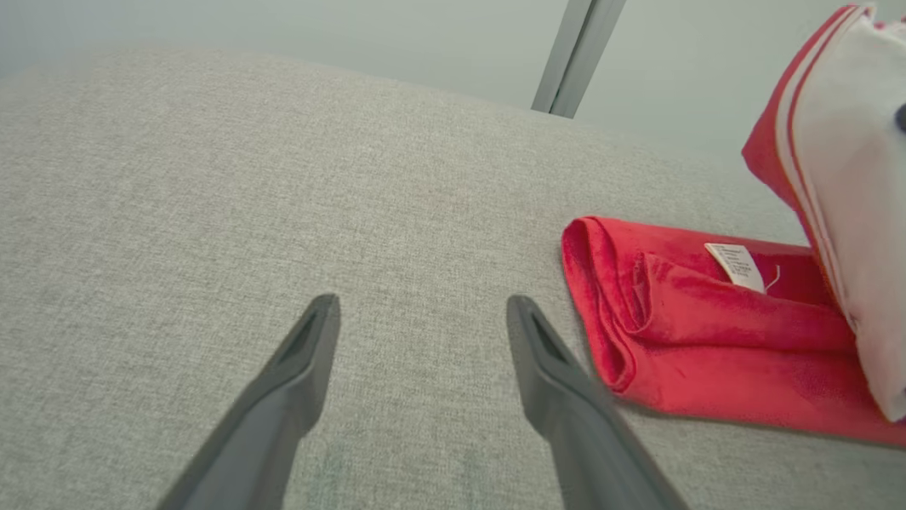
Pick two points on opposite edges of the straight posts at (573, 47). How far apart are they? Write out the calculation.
Actual size ≈ 7.4 cm
Endpoints: (555, 40), (599, 59)
Apparent size = √((599 − 555)² + (59 − 40)²) = 48 px
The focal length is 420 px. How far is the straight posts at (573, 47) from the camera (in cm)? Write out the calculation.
Distance = focal length × actual size / apparent size = 420 × 7.4 / 48 = 64.8 cm
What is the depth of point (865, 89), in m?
0.146
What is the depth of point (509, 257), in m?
0.218
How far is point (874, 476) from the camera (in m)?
0.167
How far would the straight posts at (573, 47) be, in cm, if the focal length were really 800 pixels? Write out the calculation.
Distance = focal length × actual size / apparent size = 800 × 7.4 / 48 = 123.3 cm
